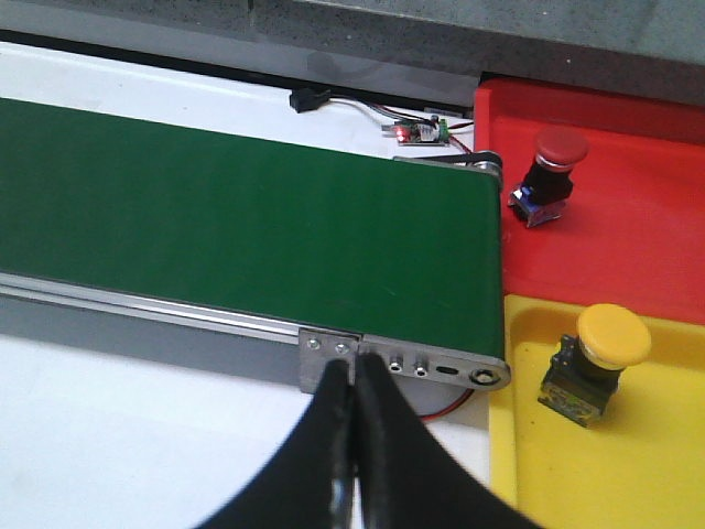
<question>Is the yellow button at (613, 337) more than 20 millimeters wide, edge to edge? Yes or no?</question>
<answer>Yes.</answer>
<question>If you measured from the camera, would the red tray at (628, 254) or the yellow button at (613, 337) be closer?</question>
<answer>yellow button</answer>
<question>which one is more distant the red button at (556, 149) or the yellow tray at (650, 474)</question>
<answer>red button</answer>
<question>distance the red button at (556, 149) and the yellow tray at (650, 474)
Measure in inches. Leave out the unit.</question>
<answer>8</answer>
